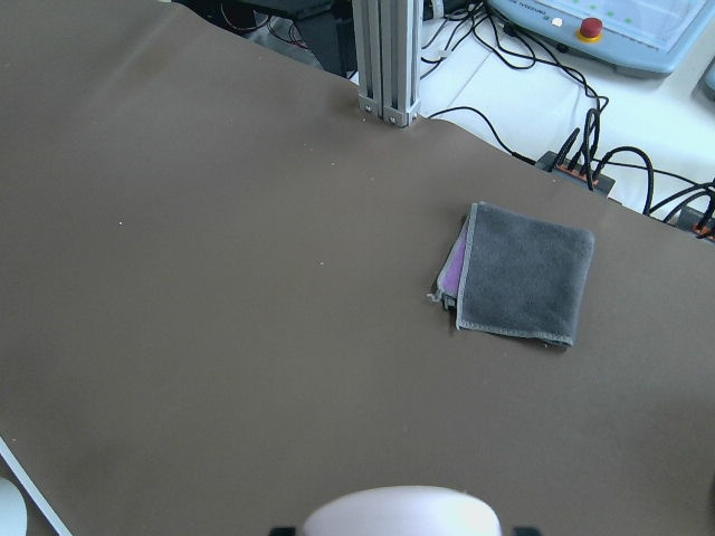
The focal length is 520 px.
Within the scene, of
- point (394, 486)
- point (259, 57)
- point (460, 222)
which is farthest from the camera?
point (259, 57)

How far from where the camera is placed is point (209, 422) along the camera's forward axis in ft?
1.50

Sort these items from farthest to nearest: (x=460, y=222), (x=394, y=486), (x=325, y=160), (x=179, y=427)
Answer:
(x=325, y=160), (x=460, y=222), (x=179, y=427), (x=394, y=486)

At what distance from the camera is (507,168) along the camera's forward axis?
0.56m

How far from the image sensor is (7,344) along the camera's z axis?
505mm

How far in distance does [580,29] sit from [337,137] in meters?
0.42

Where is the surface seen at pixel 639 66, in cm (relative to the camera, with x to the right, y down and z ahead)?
(38.9, -27.7, 71.4)

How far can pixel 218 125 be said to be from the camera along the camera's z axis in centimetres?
62.0

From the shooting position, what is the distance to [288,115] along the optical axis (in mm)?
618

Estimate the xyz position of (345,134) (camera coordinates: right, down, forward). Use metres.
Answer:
(-0.015, -0.153, 0.597)

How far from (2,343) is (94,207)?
0.17m

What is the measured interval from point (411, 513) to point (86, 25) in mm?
820

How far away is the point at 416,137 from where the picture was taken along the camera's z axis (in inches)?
23.09

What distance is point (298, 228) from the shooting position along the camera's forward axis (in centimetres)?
54.4

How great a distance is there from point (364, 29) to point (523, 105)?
1.043 feet

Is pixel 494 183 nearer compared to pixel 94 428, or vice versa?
pixel 94 428

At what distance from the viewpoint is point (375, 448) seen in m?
0.44

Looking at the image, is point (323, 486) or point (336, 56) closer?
point (323, 486)

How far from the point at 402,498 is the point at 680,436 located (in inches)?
15.19

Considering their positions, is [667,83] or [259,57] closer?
[259,57]

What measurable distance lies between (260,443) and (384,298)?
6.79 inches

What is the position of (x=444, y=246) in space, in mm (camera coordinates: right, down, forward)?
(86, -20, 521)

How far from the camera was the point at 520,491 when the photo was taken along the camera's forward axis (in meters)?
0.41
